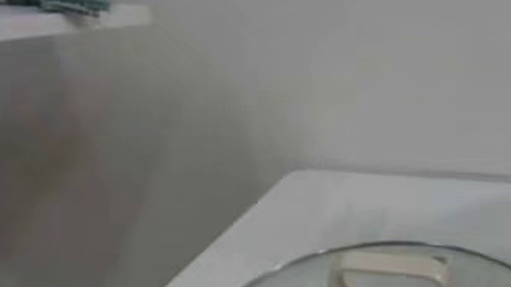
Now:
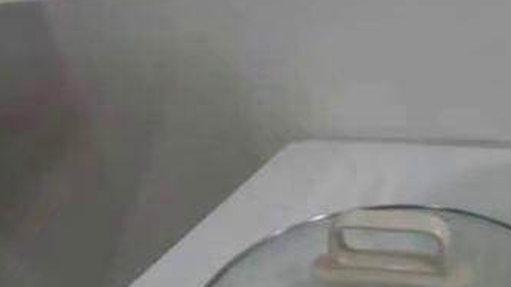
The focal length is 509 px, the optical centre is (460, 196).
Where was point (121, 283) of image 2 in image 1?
out of view
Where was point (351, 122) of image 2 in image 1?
[352, 154]
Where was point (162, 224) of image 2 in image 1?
[160, 250]
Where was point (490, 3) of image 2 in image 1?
[492, 42]
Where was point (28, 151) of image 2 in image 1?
[29, 175]
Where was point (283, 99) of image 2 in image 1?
[285, 130]
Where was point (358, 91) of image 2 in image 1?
[360, 124]
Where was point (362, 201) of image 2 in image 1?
[361, 236]
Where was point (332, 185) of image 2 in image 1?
[332, 219]
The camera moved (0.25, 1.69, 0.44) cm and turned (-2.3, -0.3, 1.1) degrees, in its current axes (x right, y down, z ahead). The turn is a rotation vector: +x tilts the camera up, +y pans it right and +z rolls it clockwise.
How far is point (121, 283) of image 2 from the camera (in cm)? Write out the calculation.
Same point in image 1: out of view, so can't triangulate
Depth ≈ 81.5 cm
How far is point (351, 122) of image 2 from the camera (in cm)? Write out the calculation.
Same point in image 1: (352, 154)
Lens distortion: small
With the camera's turn undone = (352, 154) rotated by (2.3, 0.3, -1.1) degrees = (353, 135)
Parallax in y = 135 − 122 = 13 px
Pixels from centre = 135 − 196 = -61 px
Depth = (focal length × move down − pixels from centre × move ahead) ÷ parallax = (509 × 1.69 − (-61) × 0.44) ÷ 13 = (860.21 − (-26.84)) ÷ 13 = 887.05 ÷ 13 = 68.2 cm
